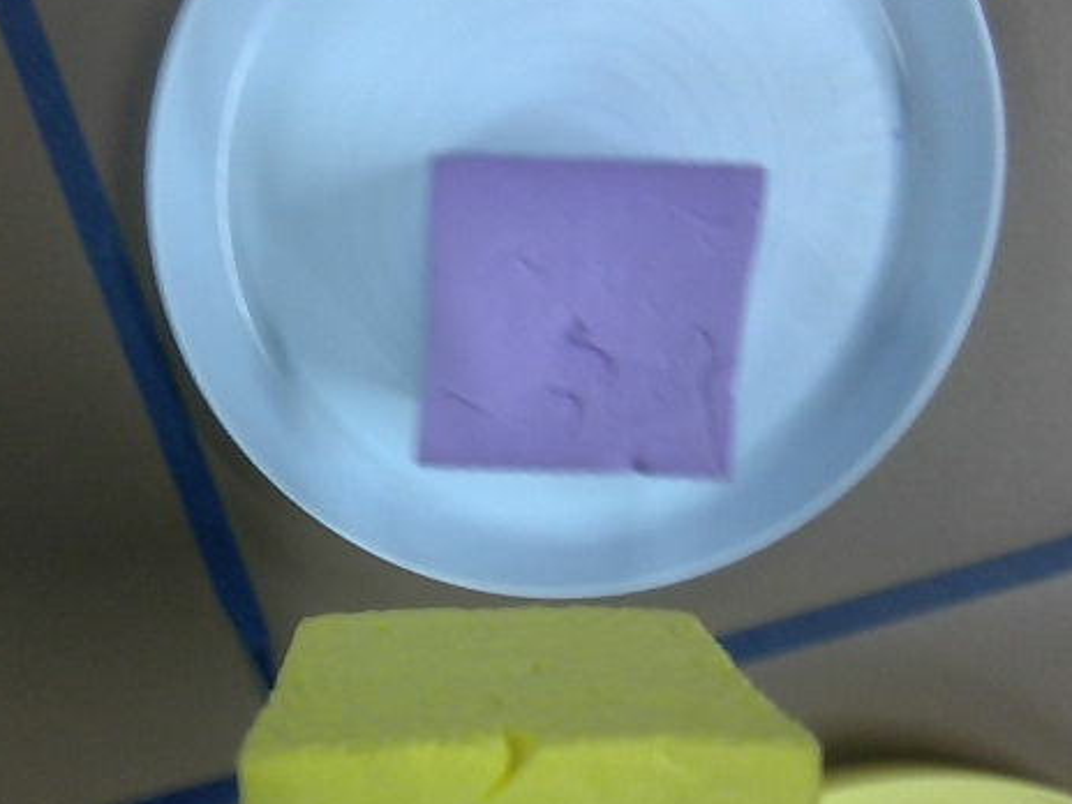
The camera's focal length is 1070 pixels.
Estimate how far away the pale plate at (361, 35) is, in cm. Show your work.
True span: about 19.4 cm
Opposite edges: (153, 244), (992, 244)
Span in pixels = 992 - 153 = 839 px
Depth = focal length * true span / span in pixels = 1070 * 19.4 / 839 = 24.7 cm
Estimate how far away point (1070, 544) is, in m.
0.273
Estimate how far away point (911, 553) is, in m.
0.275
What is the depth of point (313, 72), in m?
0.247
